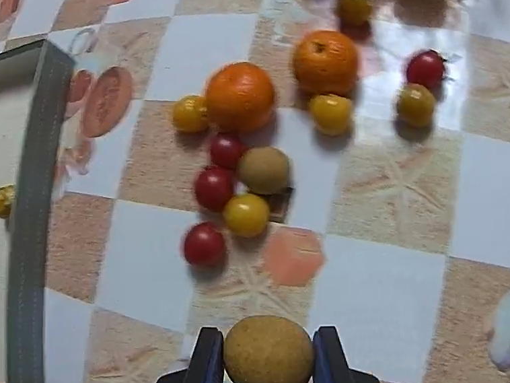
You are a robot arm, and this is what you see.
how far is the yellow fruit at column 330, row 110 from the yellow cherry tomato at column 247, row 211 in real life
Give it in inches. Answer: Roughly 2.5 inches in a straight line.
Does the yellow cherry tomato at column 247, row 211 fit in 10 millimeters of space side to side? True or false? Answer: false
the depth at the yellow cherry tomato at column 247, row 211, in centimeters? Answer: About 20.0 centimeters.
